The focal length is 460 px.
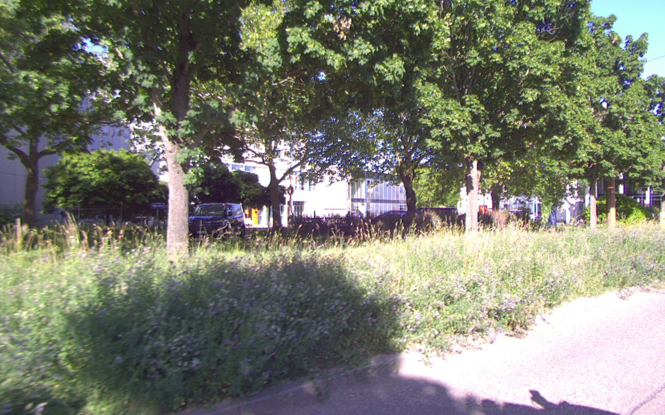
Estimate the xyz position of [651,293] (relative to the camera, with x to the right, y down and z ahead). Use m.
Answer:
(5.64, 1.46, 7.89)

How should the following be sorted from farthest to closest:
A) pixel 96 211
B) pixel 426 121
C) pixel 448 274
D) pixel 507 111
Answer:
1. pixel 96 211
2. pixel 507 111
3. pixel 426 121
4. pixel 448 274

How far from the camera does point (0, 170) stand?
1249 inches

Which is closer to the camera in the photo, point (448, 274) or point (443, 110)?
point (448, 274)

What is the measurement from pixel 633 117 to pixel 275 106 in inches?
813

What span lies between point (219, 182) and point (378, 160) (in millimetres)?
13004

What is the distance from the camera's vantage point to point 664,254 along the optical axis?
364 inches

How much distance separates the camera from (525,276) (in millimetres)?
6590

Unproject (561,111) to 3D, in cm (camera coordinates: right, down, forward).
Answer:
(791, -320, 1546)

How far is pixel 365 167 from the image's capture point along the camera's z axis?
36328 millimetres

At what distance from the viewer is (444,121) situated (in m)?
15.7

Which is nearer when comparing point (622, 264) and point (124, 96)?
point (622, 264)

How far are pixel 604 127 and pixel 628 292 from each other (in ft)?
59.8

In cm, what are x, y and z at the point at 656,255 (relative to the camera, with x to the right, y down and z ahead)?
(675, 97, 927)

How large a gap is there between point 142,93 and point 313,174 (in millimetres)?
23541

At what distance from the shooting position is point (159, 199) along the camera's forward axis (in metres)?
34.1

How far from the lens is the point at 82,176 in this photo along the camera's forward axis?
28.5 meters

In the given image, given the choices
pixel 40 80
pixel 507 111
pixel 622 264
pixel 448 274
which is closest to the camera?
pixel 448 274

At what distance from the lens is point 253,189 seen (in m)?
36.1

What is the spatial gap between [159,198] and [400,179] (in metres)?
18.6

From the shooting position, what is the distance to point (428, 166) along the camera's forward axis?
39334 mm

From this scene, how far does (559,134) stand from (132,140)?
18.4 metres

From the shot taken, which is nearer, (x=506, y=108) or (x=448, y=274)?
(x=448, y=274)
